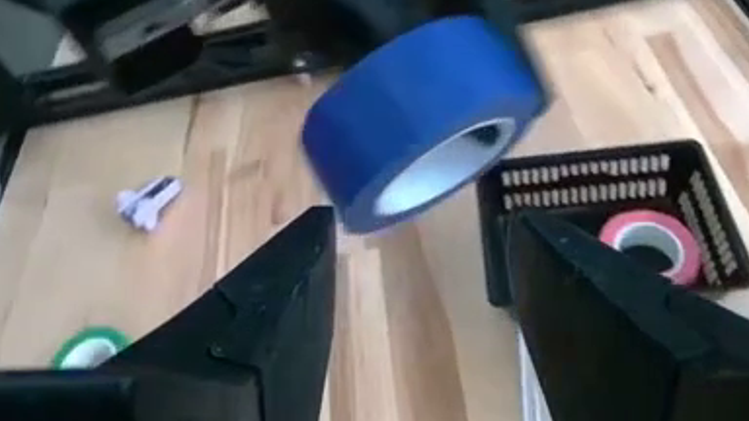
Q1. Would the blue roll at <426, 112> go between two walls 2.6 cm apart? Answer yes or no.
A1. no

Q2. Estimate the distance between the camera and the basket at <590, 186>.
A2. 46.0 cm

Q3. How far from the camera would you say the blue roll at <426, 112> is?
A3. 13.9 cm

